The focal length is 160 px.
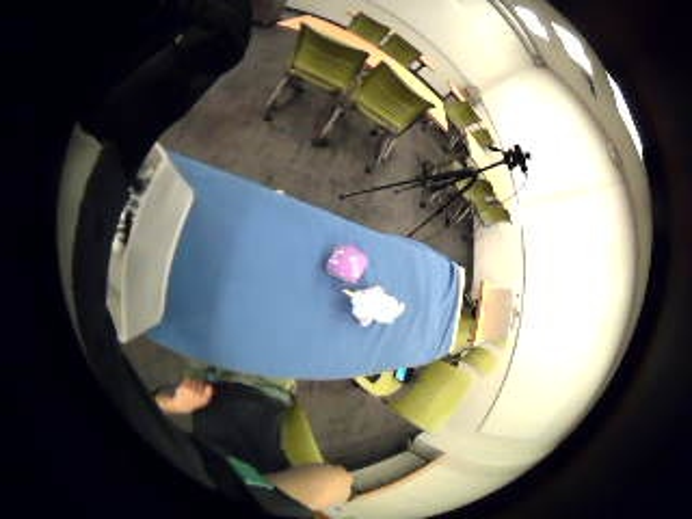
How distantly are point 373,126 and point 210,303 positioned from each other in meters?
2.03

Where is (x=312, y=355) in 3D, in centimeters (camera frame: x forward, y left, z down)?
(37.8, 10.3, 28.2)

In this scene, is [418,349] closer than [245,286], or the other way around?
[245,286]

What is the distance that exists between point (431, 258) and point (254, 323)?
2.186 ft

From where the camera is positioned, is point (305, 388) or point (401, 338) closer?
point (401, 338)

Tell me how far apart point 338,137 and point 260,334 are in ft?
5.21

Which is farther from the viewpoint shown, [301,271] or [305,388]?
[305,388]

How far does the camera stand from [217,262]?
0.29m

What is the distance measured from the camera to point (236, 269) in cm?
31.4

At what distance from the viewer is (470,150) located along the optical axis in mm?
1100

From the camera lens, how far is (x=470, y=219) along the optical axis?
2.39m

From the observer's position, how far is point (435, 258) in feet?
2.18

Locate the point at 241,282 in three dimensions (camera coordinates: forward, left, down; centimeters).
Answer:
(31.6, 24.6, 7.3)

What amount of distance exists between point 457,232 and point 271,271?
8.308 feet

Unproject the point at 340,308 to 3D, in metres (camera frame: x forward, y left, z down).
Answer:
(0.431, 0.030, 0.161)

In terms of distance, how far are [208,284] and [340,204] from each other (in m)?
1.13

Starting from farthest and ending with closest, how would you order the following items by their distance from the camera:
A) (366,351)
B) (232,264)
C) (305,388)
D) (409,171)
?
1. (409,171)
2. (305,388)
3. (366,351)
4. (232,264)

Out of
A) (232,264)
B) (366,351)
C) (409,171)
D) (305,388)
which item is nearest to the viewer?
(232,264)

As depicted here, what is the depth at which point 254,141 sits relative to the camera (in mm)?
957

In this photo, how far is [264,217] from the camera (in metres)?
0.36

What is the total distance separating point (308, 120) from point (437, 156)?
1.97m

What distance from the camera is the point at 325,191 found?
1.24 meters

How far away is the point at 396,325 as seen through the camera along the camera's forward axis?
0.53 m
